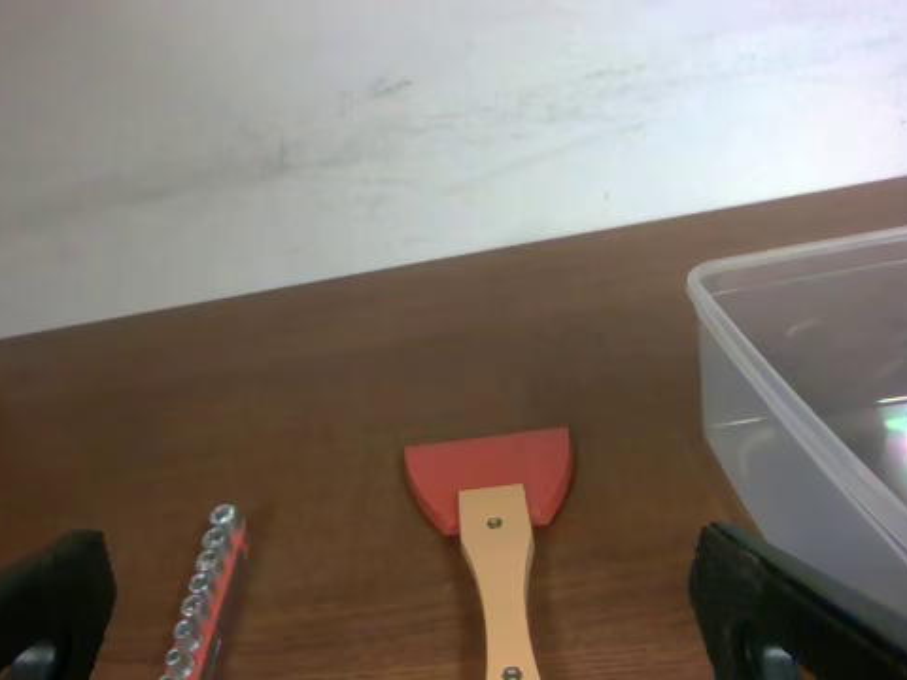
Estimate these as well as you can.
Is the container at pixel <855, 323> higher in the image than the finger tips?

yes

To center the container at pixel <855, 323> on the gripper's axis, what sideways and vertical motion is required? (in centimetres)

22.5 right, 5.4 down

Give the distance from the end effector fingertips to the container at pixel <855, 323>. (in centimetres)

31.0

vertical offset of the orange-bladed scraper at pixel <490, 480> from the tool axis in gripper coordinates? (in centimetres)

14.1 down

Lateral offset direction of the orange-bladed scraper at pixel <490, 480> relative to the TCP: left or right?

right

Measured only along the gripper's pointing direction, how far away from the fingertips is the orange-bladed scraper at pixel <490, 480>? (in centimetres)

19.3

